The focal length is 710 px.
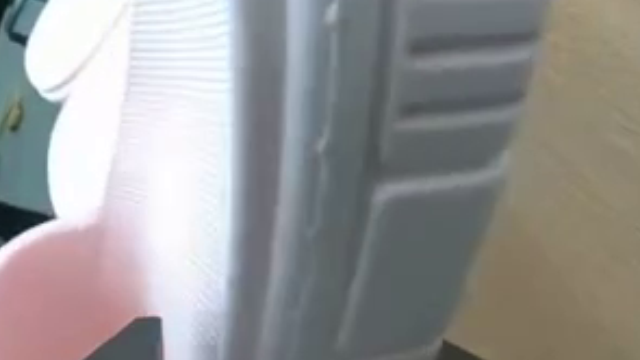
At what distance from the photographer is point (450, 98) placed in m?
0.070

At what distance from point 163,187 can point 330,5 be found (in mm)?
85

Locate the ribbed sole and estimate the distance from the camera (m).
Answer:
(280, 150), 0.070 m

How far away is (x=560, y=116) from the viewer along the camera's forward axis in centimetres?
31.8

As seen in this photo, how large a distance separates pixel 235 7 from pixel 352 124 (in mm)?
16

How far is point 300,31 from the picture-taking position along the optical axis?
0.066m

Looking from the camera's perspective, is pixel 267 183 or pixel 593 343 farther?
pixel 593 343

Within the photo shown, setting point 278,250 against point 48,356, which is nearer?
point 278,250

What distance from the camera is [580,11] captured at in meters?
0.327

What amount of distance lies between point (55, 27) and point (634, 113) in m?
0.233

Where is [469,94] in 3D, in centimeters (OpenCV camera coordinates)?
(1.4, -0.8, 7.1)

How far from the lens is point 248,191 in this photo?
72 millimetres

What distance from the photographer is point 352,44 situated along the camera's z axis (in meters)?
0.066

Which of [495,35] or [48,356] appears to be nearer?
[495,35]

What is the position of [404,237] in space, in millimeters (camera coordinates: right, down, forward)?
(9, 6, 76)

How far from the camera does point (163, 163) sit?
142 mm

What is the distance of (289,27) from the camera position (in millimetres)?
66
